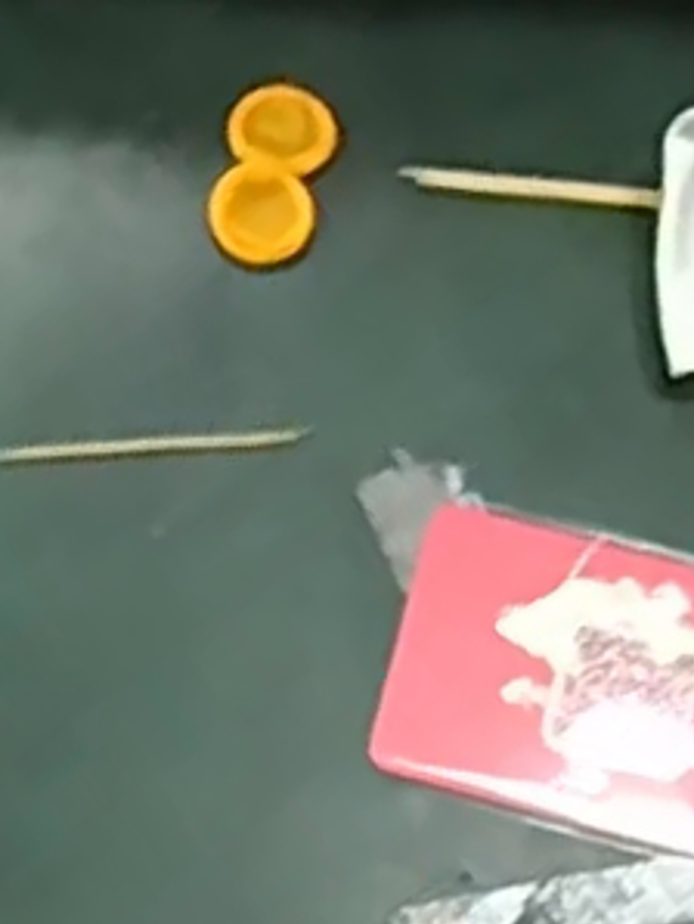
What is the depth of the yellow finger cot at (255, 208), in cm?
36.7
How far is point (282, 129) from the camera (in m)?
0.370
